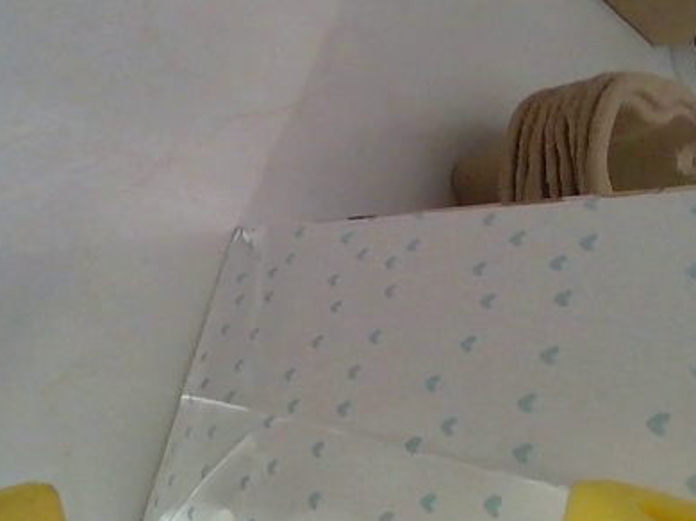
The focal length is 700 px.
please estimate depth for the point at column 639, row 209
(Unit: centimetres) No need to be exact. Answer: approximately 13 centimetres
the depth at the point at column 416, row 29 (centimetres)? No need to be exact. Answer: approximately 29 centimetres
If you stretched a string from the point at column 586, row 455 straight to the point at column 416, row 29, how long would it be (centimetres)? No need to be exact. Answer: approximately 21 centimetres
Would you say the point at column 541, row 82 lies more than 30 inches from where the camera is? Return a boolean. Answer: false
